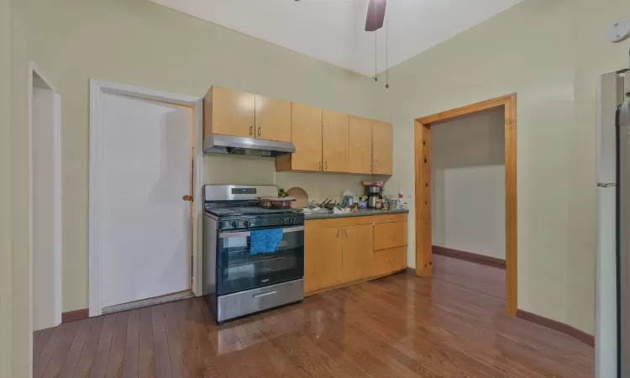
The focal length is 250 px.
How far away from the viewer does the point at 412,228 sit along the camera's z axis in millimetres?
3428

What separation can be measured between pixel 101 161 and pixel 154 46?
3.93 ft

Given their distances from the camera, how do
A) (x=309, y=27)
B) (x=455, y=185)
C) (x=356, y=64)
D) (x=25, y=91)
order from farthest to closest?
(x=455, y=185) > (x=356, y=64) > (x=309, y=27) > (x=25, y=91)

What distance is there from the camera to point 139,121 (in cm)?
248

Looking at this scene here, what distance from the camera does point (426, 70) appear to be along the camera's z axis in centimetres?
322

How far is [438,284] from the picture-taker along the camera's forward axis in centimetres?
307

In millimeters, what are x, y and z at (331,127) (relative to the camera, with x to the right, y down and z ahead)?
(205, -773, 3158)

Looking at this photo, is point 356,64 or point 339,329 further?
point 356,64

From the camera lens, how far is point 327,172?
3412 mm

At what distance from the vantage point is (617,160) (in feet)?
2.90

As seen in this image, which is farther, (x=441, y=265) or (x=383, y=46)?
(x=441, y=265)

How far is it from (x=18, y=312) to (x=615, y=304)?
2599mm

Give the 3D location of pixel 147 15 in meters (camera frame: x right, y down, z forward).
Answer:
(-1.60, -1.65, 2.40)

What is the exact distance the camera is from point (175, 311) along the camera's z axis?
92.6 inches

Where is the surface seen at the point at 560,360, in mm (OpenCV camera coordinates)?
(1659, 1160, 1703)

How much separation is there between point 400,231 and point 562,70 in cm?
222

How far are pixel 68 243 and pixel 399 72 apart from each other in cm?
415

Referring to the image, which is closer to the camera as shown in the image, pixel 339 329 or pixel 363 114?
pixel 339 329

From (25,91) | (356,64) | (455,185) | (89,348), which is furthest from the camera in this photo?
(455,185)

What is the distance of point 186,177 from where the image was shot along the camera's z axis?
107 inches

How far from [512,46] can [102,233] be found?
166 inches

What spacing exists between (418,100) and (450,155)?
178 cm

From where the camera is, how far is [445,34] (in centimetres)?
292
